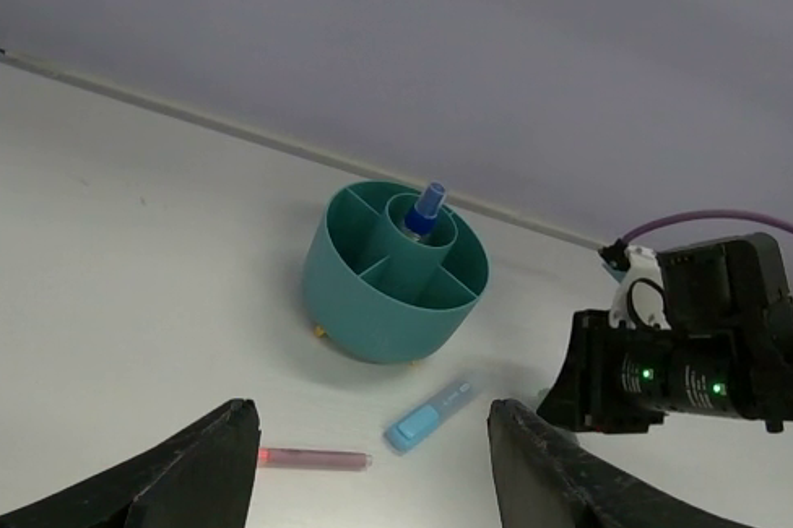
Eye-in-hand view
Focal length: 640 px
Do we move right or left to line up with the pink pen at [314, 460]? left
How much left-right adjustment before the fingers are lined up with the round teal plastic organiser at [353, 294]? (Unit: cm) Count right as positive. -2.6
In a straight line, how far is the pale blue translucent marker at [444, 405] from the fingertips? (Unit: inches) 16.1
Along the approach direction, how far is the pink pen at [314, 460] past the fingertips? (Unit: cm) 14.8
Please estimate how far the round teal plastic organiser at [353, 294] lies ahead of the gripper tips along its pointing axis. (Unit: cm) 25.5
